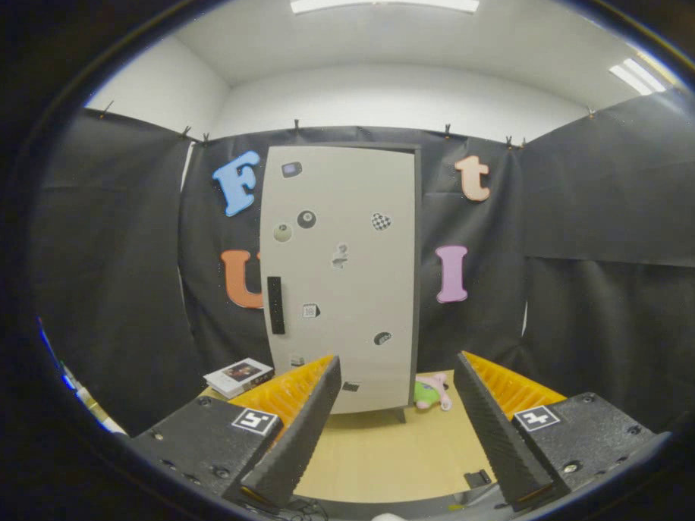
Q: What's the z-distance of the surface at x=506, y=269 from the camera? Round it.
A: Relative to the camera, the surface at x=506, y=269 sits at a depth of 1.00 meters.
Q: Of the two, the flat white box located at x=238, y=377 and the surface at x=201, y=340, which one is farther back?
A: In this photo, of the flat white box located at x=238, y=377 and the surface at x=201, y=340, the more distant one is the surface at x=201, y=340.
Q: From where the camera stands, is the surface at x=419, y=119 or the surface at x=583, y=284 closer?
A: In this photo, of the surface at x=419, y=119 and the surface at x=583, y=284, the one closer to the camera is the surface at x=583, y=284.
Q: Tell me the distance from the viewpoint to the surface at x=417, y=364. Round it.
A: The range from the camera to the surface at x=417, y=364 is 1.07 meters.
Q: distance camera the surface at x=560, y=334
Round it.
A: The z-distance from the camera to the surface at x=560, y=334 is 0.75 meters.
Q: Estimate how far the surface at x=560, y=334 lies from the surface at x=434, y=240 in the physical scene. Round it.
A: As the crow flies, the surface at x=434, y=240 to the surface at x=560, y=334 is 0.82 meters.
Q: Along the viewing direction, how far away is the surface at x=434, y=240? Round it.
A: The scene depth at the surface at x=434, y=240 is 1.05 meters.
